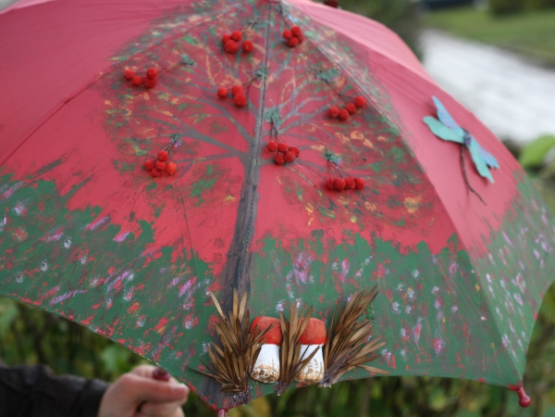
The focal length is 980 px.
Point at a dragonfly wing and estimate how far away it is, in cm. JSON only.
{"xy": [479, 159], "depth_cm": 144.8}
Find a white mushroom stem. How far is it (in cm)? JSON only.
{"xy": [312, 365], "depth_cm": 115.8}
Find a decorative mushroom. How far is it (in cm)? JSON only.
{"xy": [267, 350], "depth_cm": 114.2}
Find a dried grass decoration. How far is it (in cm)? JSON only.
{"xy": [234, 350], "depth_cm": 112.5}
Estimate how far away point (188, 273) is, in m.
1.18
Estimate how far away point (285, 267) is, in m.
1.21
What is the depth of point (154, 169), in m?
1.22
